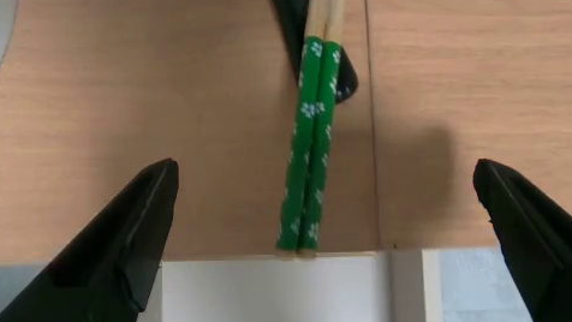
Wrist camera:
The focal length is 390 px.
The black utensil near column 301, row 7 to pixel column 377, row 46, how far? Approximately 3.3 centimeters.
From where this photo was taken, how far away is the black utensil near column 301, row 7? Somewhere near 15.1 centimeters.
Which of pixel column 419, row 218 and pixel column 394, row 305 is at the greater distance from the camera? Pixel column 394, row 305 is farther.
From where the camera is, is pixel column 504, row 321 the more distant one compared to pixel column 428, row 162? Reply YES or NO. YES
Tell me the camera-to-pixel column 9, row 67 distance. Roughly 15.2 centimeters from the viewpoint.
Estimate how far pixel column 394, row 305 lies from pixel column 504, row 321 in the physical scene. My estimate is 47.2 centimeters.
